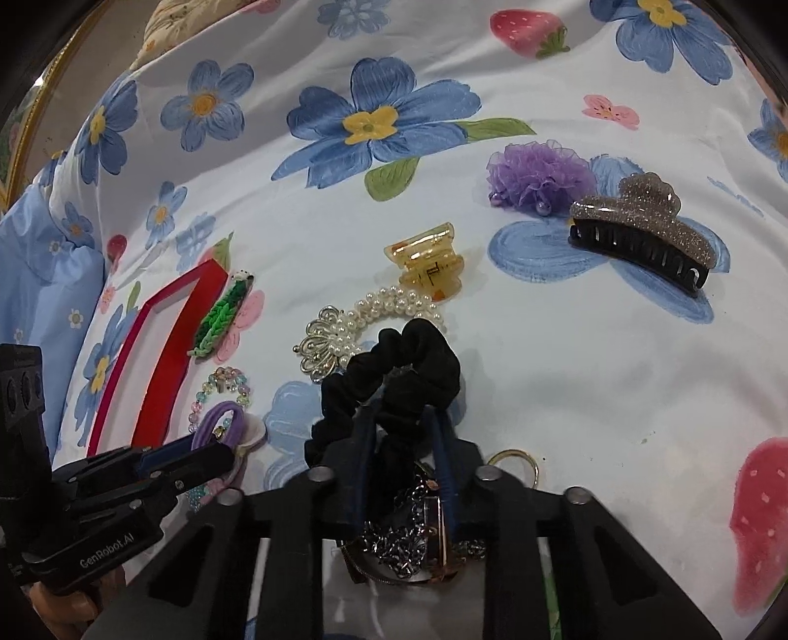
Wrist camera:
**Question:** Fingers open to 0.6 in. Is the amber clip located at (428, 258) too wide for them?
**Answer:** Yes

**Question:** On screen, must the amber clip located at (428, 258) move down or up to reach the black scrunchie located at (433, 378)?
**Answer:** Down

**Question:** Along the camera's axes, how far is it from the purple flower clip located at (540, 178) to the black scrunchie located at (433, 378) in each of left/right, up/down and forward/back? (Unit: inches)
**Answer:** Left 3.1 in / down 4.7 in / back 1.9 in

